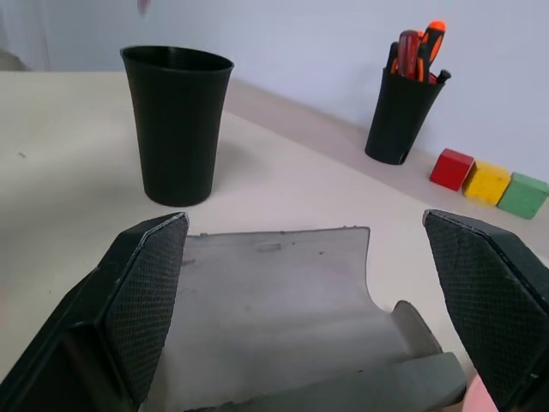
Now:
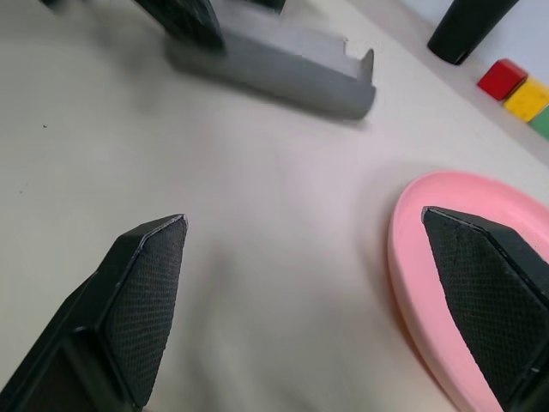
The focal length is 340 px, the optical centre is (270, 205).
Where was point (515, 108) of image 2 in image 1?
[477, 195]
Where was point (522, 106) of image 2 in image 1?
[484, 191]
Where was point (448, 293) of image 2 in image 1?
on the gripper
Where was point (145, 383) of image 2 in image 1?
on the gripper
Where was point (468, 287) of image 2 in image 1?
on the gripper
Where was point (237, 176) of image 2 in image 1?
out of view
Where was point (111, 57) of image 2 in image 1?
out of view
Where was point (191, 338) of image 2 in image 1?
out of view
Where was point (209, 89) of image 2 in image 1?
hidden
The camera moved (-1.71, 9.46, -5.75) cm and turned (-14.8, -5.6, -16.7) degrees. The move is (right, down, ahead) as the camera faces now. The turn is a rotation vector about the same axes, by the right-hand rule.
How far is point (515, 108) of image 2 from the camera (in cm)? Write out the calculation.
Match in image 1: (477, 195)
Lens distortion: small
With the camera's turn undone = (477, 195) rotated by (14.8, 5.6, 16.7) degrees = (537, 174)
Parallax in y = 174 - 108 = 66 px
Pixels from centre = 174 - 205 = -31 px
Depth = (focal length · move down - pixels from centre · move ahead) / parallax = (340 · 9.46 - (-31) · (-5.75)) / 66 = (3216.4 - 178.25) / 66 = 3038.15 / 66 = 46.0 cm
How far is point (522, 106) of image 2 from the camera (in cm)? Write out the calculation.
Match in image 1: (484, 191)
Lens distortion: small
With the camera's turn undone = (484, 191) rotated by (14.8, 5.6, 16.7) degrees = (546, 172)
Parallax in y = 172 - 106 = 66 px
Pixels from centre = 172 - 205 = -33 px
Depth = (focal length · move down - pixels from centre · move ahead) / parallax = (340 · 9.46 - (-33) · (-5.75)) / 66 = (3216.4 - 189.75) / 66 = 3026.65 / 66 = 45.9 cm
